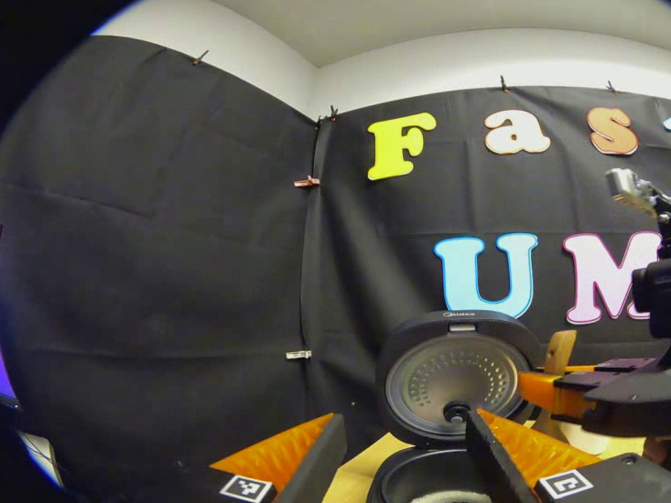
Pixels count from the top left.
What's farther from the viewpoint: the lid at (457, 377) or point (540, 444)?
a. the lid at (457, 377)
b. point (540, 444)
a. the lid at (457, 377)
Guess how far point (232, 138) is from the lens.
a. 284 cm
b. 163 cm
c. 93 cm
c. 93 cm
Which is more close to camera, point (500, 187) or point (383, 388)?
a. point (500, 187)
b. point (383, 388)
b. point (383, 388)
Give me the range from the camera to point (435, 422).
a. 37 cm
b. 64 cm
a. 37 cm
